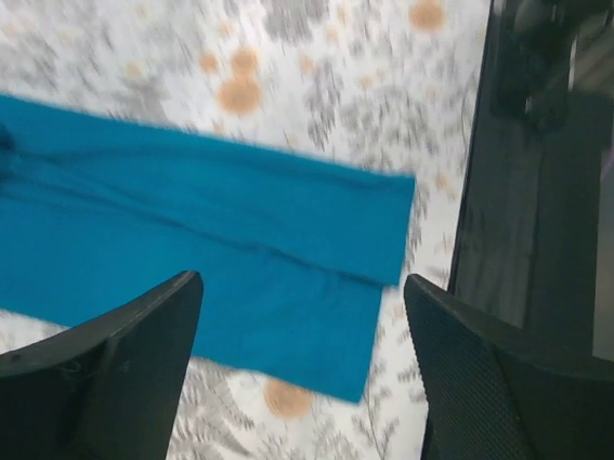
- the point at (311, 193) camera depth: 40 centimetres
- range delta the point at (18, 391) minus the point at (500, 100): -37 centimetres
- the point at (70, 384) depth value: 7 centimetres
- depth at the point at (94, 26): 47 centimetres
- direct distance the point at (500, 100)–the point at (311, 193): 21 centimetres
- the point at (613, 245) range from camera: 38 centimetres
